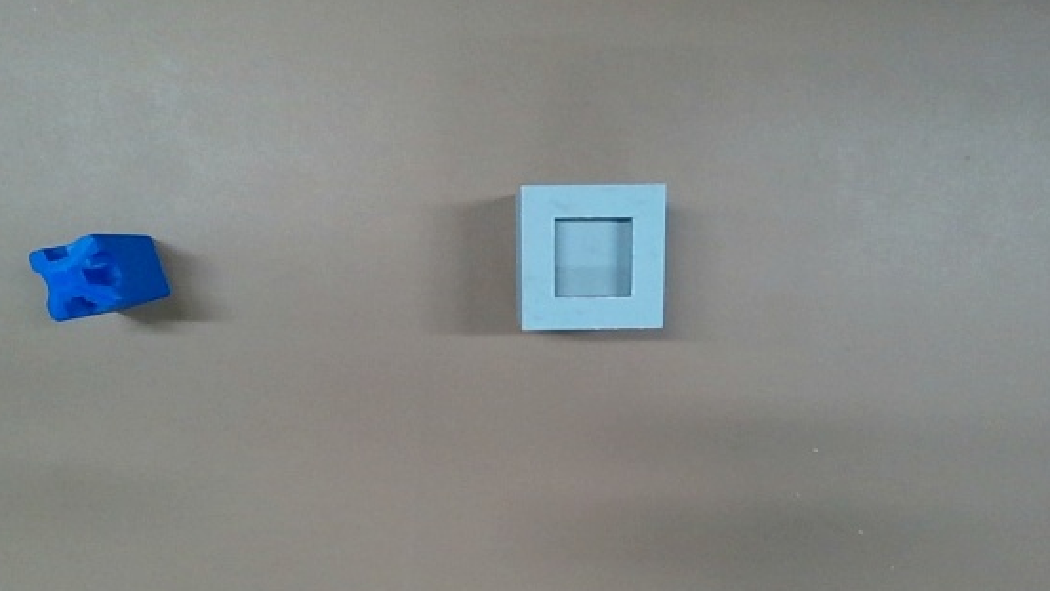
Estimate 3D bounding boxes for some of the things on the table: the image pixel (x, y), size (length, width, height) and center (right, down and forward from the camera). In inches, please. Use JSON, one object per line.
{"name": "blue plastic block", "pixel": [92, 275], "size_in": [2.0, 1.9, 3.4], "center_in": [-10.9, -0.5, 19.0]}

